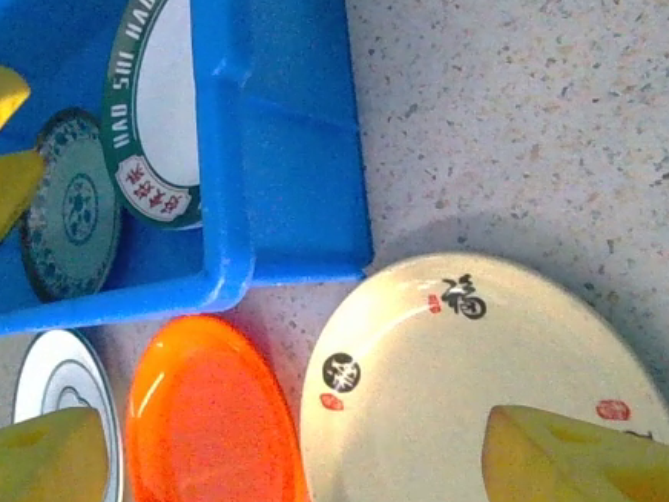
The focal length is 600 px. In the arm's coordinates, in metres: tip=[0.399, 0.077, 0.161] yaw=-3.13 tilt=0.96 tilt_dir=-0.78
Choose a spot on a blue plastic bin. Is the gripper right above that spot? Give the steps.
Blue plastic bin: pixel (284, 201)
Going straight down, the gripper lands at: (609, 370)
Offset right in the picture ≈ -0.087 m
Offset up in the picture ≈ 0.060 m
Picture right, in the arm's axes = (cos(yaw), sin(yaw)) = (cos(-3.13), sin(-3.13)) = (-1.000, -0.012)
Picture up, in the arm's axes = (-sin(yaw), cos(yaw)) = (0.012, -1.000)
Move = offset right * picture right + offset up * picture up = -0.087 * (-1.000, -0.012) + 0.060 * (0.012, -1.000) = (0.088, -0.059) m
Target = tip + move = (0.399, 0.077) + (0.088, -0.059) = (0.487, 0.018) m
Distance to move = sqrt(0.088^2 + (-0.059)^2) = 0.106 m
Lined up (within 0.02 m)? 0.106 >= 0.02, so no
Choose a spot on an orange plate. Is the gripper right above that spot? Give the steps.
Orange plate: pixel (212, 450)
Going straight down, the gripper lands at: (609, 370)
Offset right in the picture ≈ -0.213 m
Offset up in the picture ≈ -0.057 m
Picture right, in the arm's axes = (cos(yaw), sin(yaw)) = (cos(-3.13), sin(-3.13)) = (-1.000, -0.012)
Picture up, in the arm's axes = (-sin(yaw), cos(yaw)) = (0.012, -1.000)
Move = offset right * picture right + offset up * picture up = -0.213 * (-1.000, -0.012) + (-0.057) * (0.012, -1.000) = (0.212, 0.060) m
Target = tip + move = (0.399, 0.077) + (0.212, 0.060) = (0.611, 0.137) m
Distance to move = sqrt(0.212^2 + 0.060^2) = 0.220 m
Lined up (within 0.02 m)? 0.220 >= 0.02, so no
